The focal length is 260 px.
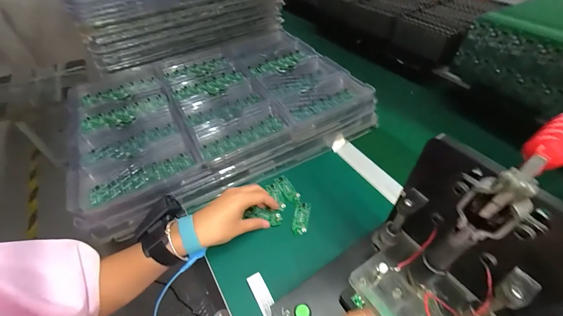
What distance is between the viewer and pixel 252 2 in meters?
0.750

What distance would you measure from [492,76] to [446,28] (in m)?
0.169

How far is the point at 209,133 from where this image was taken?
487 millimetres

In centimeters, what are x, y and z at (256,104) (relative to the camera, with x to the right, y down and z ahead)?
(-4.8, -10.7, 51.8)

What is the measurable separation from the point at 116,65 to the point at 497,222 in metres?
0.786

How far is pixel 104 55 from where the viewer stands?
0.646 meters

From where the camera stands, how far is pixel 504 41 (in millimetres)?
564

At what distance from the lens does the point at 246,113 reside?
51.2 centimetres

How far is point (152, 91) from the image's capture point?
0.581 m

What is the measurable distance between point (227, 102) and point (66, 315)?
1.342ft

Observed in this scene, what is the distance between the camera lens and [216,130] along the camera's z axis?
48.9 cm

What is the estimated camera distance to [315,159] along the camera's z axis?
20.24 inches

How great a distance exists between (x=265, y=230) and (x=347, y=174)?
20.4cm

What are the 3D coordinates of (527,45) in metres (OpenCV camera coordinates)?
(0.507, -0.232, 0.541)

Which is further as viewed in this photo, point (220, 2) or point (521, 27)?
point (220, 2)

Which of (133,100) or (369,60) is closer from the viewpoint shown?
(133,100)

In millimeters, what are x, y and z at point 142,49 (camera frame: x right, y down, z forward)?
(-357, -279, 671)

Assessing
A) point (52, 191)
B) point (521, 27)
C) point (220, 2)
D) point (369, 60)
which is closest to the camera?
point (521, 27)

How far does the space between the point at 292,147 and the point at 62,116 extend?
169.5cm

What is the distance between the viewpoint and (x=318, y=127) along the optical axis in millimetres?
484

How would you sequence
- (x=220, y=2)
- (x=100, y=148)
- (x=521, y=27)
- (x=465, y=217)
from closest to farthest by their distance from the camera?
(x=465, y=217) → (x=100, y=148) → (x=521, y=27) → (x=220, y=2)

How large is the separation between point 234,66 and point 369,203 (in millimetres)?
443

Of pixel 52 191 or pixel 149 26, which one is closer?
pixel 149 26
